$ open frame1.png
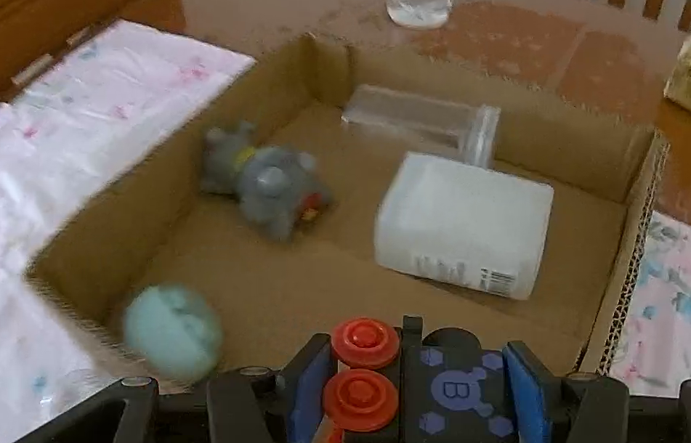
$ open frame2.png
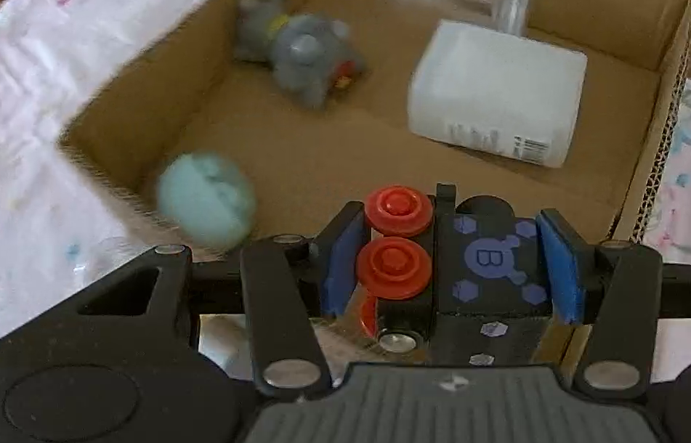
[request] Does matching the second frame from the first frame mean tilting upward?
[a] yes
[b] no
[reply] [b] no
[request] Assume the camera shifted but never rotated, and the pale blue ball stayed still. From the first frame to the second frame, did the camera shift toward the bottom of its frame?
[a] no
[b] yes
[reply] [b] yes
